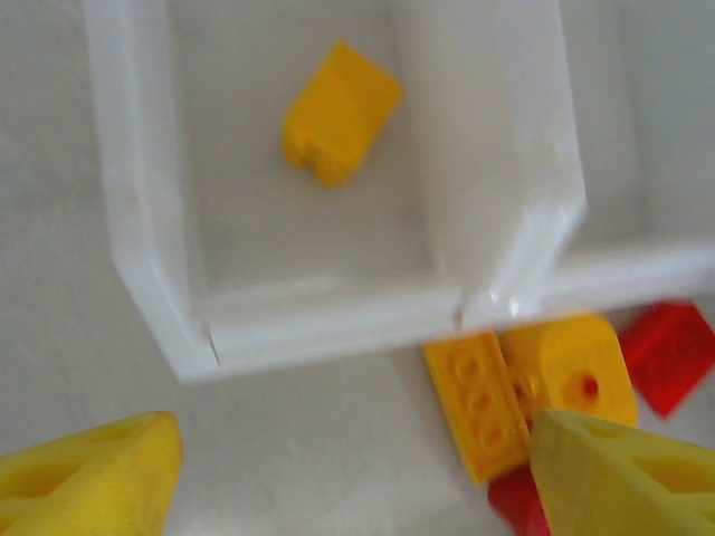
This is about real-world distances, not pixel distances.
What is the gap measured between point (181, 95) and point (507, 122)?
0.133 m

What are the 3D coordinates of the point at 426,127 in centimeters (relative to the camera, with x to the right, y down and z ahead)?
(3.3, -6.2, 19.3)

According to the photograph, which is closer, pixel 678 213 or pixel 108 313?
pixel 108 313

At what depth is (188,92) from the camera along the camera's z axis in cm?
18.4

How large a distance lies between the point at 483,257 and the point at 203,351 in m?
0.100

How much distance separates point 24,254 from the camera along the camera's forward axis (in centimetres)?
17.2

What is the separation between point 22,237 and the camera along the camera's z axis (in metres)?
0.172

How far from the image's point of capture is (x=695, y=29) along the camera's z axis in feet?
0.635

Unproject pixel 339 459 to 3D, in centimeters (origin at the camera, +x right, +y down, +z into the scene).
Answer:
(-0.5, 8.4, 19.3)

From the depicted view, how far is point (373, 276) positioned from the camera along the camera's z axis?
19.6 cm

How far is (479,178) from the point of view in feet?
0.488

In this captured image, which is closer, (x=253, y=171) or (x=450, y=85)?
(x=450, y=85)

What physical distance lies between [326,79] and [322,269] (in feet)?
0.252

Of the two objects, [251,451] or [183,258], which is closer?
[183,258]

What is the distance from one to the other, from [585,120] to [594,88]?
0.70 inches

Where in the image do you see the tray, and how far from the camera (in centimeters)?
(134, 223), 10.8 centimeters

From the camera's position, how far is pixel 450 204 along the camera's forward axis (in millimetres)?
175

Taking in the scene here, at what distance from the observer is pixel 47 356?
17.2 centimetres
